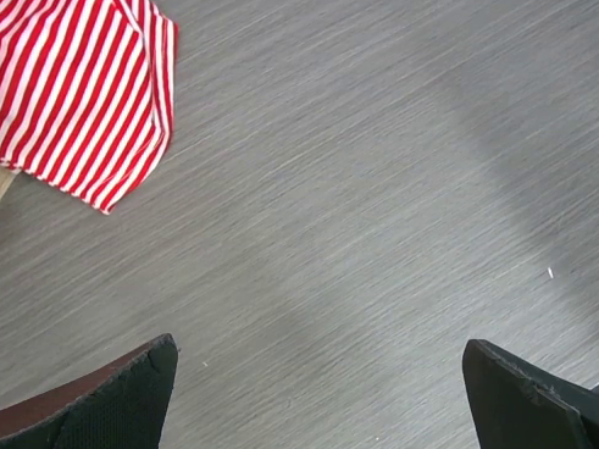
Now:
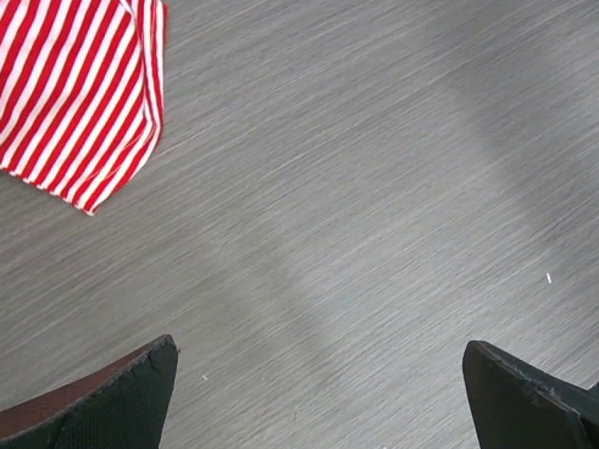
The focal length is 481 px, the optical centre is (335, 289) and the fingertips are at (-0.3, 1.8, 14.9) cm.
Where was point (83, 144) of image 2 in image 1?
[99, 150]
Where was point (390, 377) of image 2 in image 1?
[384, 368]
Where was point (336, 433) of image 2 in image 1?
[329, 422]
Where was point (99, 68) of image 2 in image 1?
[111, 83]
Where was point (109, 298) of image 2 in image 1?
[120, 289]
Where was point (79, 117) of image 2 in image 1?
[95, 127]
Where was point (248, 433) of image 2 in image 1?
[244, 418]
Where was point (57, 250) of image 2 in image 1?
[77, 246]
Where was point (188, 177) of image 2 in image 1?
[194, 178]
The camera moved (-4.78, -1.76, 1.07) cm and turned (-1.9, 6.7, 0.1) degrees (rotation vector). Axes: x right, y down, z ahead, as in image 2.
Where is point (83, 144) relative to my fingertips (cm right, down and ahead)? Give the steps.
Match in image 1: (99, 150)
Lens distortion: small
Without the rotation = (99, 150) rotated by (1.9, -6.7, -0.1) degrees = (21, 123)
Parallax in x = 21 − 83 = -62 px
Pixels from centre = 21 − 335 = -314 px
Depth = (focal length × move right − pixels from centre × move ahead) / parallax = (481 × (-4.78) − (-314) × 1.07) / (-62) = (-2299.18 − (-335.98)) / (-62) = -1963.2 / (-62) = 31.7 cm
Right of the camera ≈ -16.9 cm
Down from the camera ≈ -9.6 cm
Offset = (right, down, depth) − fingertips = (-16.9, -9.6, 31.7) − (-0.3, 1.8, 14.9) = (-16.6, -11.4, 16.8) cm
Would the fingertips close on that exact spot? no
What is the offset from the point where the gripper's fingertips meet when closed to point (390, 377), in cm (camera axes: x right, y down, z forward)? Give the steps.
Match in image 1: (384, 368)
Lens distortion: small
Without the rotation = (384, 368) rotated by (1.9, -6.7, -0.1) degrees = (328, 351)
Parallax in x = 328 − 390 = -62 px
Pixels from centre = 328 − 335 = -7 px
Depth = (focal length × move right − pixels from centre × move ahead) / parallax = (481 × (-4.78) − (-7) × 1.07) / (-62) = (-2299.18 − (-7.49)) / (-62) = -2291.69 / (-62) = 37.0 cm
Right of the camera = (x − centre x) × depth / focal length = (390 − 335) × 37.0 / 481 = 4.2 cm
Down from the camera = (y − centre y) × depth / focal length = (377 − 289) × 37.0 / 481 = 6.8 cm
Offset = (right, down, depth) − fingertips = (4.2, 6.8, 37.0) − (-0.3, 1.8, 14.9) = (4.5, 5.0, 22.1) cm
Would the fingertips close on that exact spot? no
